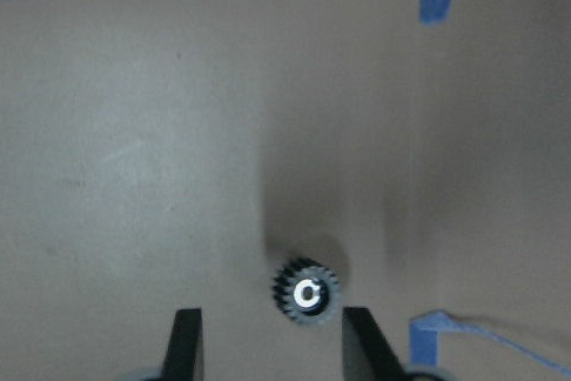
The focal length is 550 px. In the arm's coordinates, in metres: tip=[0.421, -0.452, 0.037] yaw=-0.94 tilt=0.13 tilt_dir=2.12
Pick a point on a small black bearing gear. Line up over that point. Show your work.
Small black bearing gear: pixel (306, 287)
Where the gripper would land: (278, 291)
Error right in the picture ≈ 0.010 m
Error up in the picture ≈ 0.002 m
Picture right, in the arm's axes = (cos(yaw), sin(yaw)) = (cos(-0.94), sin(-0.94)) = (0.590, -0.808)
Picture up, in the arm's axes = (-sin(yaw), cos(yaw)) = (0.808, 0.590)
Move = error right × picture right + error up × picture up = 0.010 × (0.590, -0.808) + 0.002 × (0.808, 0.590) = (0.008, -0.007) m
Target = tip + move = (0.421, -0.452) + (0.008, -0.007) = (0.429, -0.459) m
Length of the move = √(0.008² + (-0.007)²) = 0.011 m
Lined up before moving (within 0.02 m)? 0.011 < 0.02, so yes
